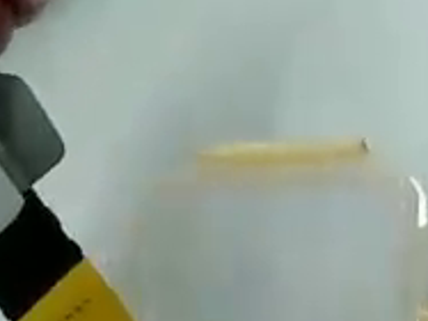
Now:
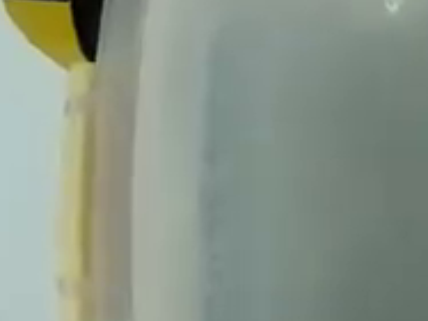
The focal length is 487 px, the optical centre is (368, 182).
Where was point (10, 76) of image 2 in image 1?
out of view
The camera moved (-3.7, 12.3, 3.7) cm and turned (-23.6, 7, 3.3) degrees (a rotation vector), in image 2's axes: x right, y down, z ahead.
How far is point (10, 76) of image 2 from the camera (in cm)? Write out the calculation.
Match in image 1: out of view, so can't triangulate
Depth ≈ 18.5 cm
